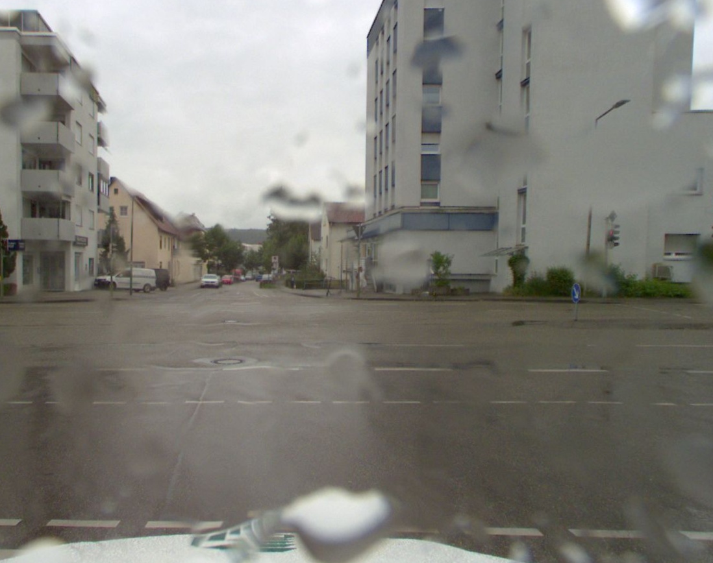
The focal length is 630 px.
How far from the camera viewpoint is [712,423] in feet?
28.0

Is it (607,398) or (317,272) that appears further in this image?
(317,272)

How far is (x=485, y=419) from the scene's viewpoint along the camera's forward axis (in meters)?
7.95

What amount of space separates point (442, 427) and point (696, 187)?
108ft

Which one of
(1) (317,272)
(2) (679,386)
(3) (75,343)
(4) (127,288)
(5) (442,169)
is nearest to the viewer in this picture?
(2) (679,386)

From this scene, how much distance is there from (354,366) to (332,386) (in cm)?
251

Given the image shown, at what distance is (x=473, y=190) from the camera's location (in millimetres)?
38849

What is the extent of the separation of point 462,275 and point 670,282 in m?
10.1

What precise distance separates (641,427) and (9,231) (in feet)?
110

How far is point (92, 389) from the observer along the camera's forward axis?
953 cm

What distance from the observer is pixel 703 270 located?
35.6 meters

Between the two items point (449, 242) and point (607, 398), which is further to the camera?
point (449, 242)

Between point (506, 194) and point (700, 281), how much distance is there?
996 cm

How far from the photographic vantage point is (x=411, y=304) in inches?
1103

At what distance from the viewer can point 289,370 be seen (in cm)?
1196

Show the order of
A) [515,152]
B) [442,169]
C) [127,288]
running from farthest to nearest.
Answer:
[127,288]
[442,169]
[515,152]

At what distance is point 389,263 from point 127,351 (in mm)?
29599

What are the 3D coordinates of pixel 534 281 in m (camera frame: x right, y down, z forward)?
(8.05, 0.03, 32.26)

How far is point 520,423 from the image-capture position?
788 cm

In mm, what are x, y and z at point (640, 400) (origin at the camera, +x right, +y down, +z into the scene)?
(3948, 1709, 10042)

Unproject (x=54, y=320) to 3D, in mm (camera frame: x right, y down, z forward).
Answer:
(-10586, 1357, 20421)

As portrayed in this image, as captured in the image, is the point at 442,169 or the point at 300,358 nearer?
the point at 300,358

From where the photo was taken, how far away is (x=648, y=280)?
3222 centimetres
